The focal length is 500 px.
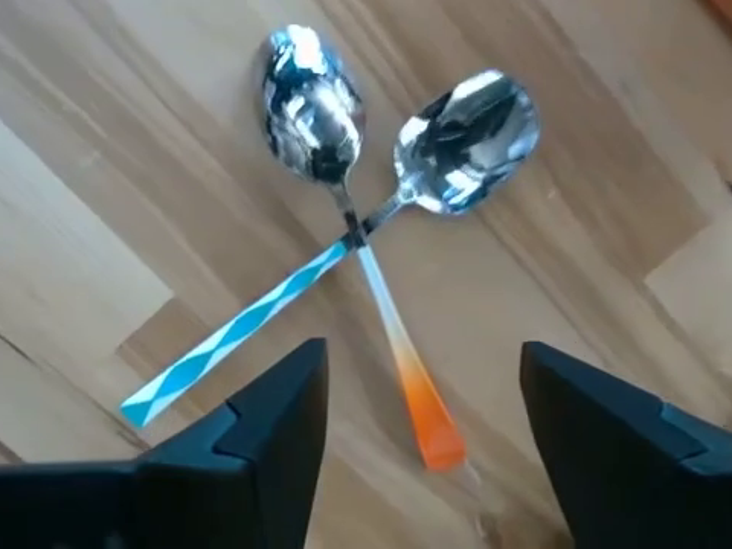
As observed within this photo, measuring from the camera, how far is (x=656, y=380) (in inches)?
7.27

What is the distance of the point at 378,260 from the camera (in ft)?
0.58

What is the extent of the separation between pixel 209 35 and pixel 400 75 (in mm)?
65

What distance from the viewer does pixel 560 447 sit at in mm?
84

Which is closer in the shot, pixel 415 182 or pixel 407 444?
pixel 415 182

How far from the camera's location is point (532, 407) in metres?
0.10

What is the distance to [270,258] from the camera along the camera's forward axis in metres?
0.18

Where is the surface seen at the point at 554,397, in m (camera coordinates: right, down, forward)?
(0.033, 0.022, 0.086)

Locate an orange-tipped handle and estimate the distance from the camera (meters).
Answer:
(385, 305), 0.179 meters

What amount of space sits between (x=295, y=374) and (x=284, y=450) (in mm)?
15

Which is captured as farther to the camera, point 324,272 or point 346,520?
point 346,520

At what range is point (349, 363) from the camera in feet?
0.60

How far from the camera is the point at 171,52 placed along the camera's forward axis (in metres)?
0.17

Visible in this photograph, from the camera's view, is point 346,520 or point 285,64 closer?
point 285,64

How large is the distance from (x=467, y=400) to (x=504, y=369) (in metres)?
0.02

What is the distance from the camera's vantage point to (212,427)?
2.59 inches

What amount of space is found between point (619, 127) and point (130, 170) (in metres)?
0.17

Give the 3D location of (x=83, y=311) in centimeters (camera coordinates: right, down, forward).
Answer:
(-10.2, 1.3, 18.2)
